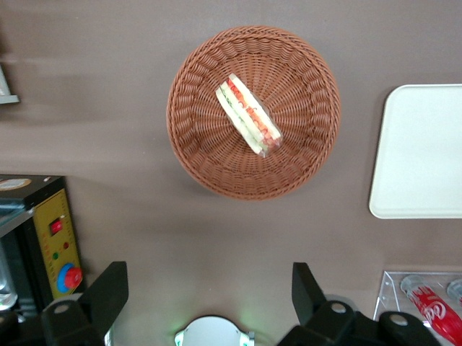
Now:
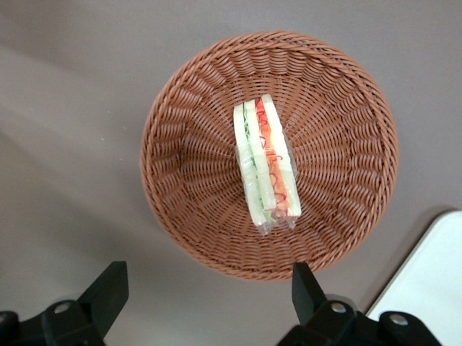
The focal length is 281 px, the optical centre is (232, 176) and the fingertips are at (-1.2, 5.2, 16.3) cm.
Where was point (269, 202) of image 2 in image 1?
[258, 136]
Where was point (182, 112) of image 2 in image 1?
[185, 111]
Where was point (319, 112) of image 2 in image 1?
[270, 68]
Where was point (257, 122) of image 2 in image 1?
[233, 94]
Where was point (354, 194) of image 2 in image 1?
[319, 110]
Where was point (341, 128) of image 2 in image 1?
[290, 71]
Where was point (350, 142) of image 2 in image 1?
[300, 77]
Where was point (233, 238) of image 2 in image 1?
[256, 177]
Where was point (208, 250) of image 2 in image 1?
[243, 190]
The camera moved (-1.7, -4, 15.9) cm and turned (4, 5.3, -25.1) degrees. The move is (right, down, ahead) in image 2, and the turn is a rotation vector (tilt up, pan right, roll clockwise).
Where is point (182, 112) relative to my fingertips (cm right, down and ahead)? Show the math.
Match in image 1: (185, 111)
Lens distortion: small
Corrected for the turn = (185, 111) rotated by (-4, -5.3, 25.1) degrees = (188, 111)
Shift in x = 188 - 182 = 6 px, too small to triangulate
Depth: about 34.1 cm
Right of the camera = (x - centre x) * depth / focal length = (182 - 232) * 34.1 / 281 = -6.1 cm
Down from the camera = (y - centre y) * depth / focal length = (112 - 176) * 34.1 / 281 = -7.8 cm
Offset = (right, down, depth) - fingertips = (-6.1, -7.8, 34.1) - (-1.2, 5.2, 16.3) = (-4.9, -13.0, 17.8) cm
Between the fingers? no
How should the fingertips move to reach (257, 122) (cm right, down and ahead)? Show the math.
Match in image 1: (233, 94)
Lens distortion: small
Corrected for the turn = (233, 94) rotated by (-4, -5.3, 25.1) degrees = (238, 117)
Shift in x = 238 - 257 = -19 px
Pixels from centre = 238 - 232 = 6 px
Depth = (focal length * move right - pixels from centre * move ahead) / shift = (281 * (-1.7) - 6 * 15.9) / (-19) = (-477.7 - 95.4) / (-19) = -573.1 / (-19) = 30.2 cm
Right of the camera = (x - centre x) * depth / focal length = (257 - 232) * 30.2 / 281 = 2.7 cm
Down from the camera = (y - centre y) * depth / focal length = (122 - 176) * 30.2 / 281 = -5.8 cm
Offset = (right, down, depth) - fingertips = (2.7, -5.8, 30.2) - (-1.2, 5.2, 16.3) = (3.9, -11.0, 13.9) cm
Between the fingers? no
